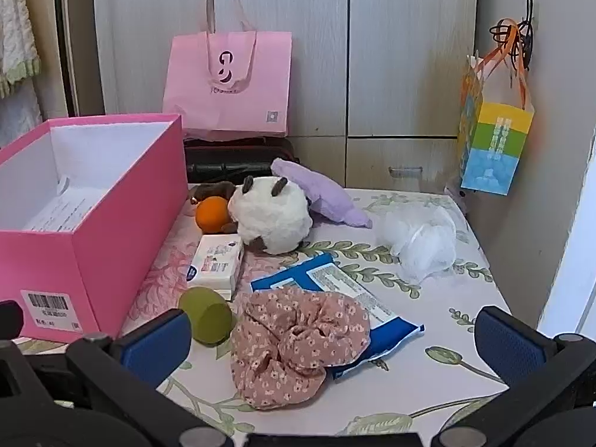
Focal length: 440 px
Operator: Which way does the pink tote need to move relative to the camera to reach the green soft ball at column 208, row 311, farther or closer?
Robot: closer
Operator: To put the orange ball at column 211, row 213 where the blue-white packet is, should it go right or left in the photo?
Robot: right
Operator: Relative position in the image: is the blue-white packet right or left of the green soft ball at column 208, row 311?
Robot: right
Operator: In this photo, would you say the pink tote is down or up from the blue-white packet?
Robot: up
